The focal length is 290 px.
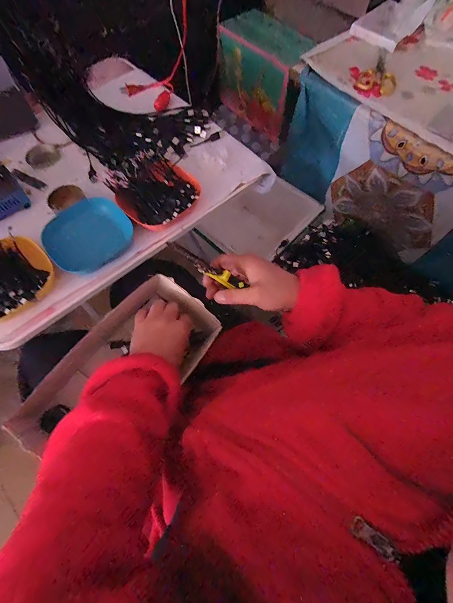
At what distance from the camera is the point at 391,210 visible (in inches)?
28.70

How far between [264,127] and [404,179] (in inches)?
22.32

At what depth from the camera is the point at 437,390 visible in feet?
1.060

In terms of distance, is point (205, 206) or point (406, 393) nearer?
point (406, 393)

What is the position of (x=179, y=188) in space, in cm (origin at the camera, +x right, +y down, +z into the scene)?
(-8.4, -20.6, 51.8)

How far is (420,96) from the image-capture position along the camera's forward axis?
2.008 feet

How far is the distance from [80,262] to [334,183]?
0.702 meters

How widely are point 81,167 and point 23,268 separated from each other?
0.253m

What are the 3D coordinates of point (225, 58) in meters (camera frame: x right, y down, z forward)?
(-0.003, -0.796, 0.933)

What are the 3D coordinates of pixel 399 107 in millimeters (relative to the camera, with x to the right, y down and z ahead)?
(369, -414, 608)

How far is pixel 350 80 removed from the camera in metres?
0.652

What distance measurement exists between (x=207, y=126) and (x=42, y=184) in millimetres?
360

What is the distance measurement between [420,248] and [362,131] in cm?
33.3

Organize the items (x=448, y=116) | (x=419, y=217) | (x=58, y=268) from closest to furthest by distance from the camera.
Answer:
(x=58, y=268)
(x=448, y=116)
(x=419, y=217)

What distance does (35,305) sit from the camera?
1.448 feet

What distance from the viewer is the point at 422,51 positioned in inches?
26.93

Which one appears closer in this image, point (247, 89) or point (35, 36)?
point (35, 36)

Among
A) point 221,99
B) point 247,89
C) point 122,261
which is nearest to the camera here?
point 122,261

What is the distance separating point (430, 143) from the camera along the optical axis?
0.575 meters

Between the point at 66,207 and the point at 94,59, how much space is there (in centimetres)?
51.6

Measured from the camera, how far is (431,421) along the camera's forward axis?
32.0 cm

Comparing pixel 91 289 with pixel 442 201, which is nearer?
pixel 91 289

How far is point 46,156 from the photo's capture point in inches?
23.78
